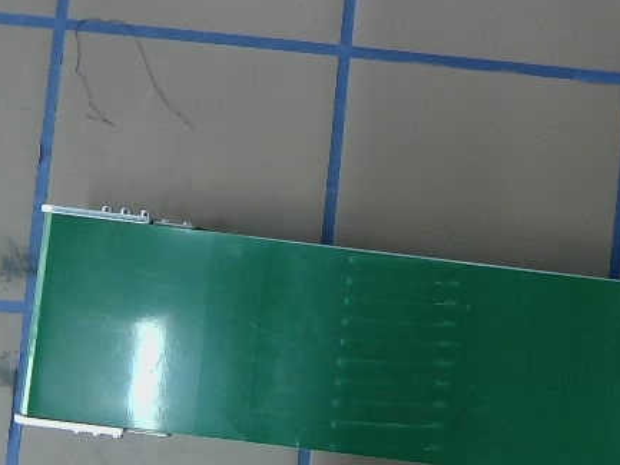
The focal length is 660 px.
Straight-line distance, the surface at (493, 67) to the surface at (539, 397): 0.275 metres.
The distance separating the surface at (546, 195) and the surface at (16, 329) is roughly 0.460 metres.
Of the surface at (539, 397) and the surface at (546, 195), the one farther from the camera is the surface at (546, 195).
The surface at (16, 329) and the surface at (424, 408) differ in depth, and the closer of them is the surface at (424, 408).
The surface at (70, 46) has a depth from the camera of 0.572 metres.
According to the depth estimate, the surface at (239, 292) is 0.488 metres from the camera.
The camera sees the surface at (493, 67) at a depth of 0.567 metres.
